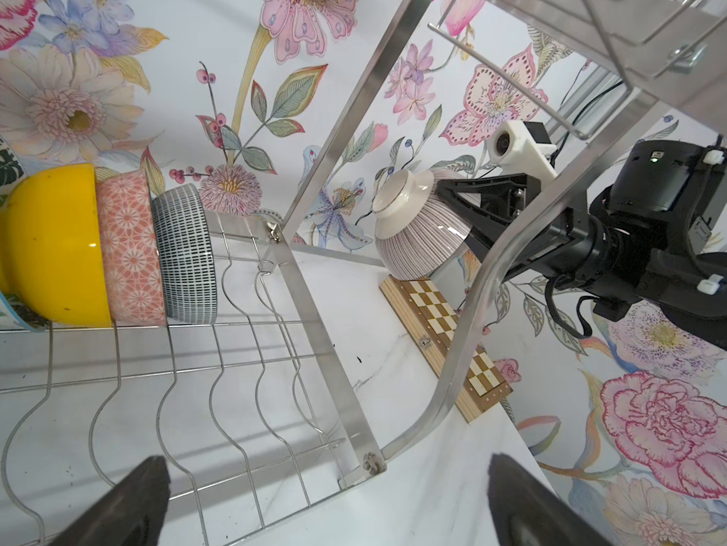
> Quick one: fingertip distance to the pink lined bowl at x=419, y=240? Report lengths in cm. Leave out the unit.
23.7
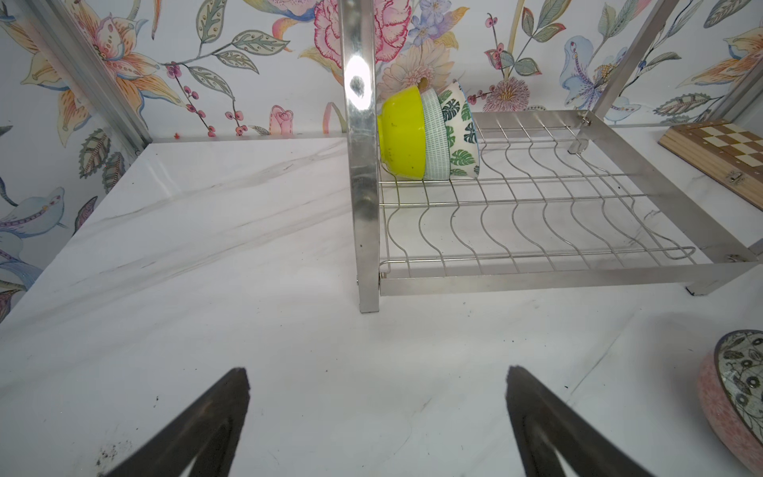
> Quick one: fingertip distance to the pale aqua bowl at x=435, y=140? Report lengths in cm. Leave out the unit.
28.0
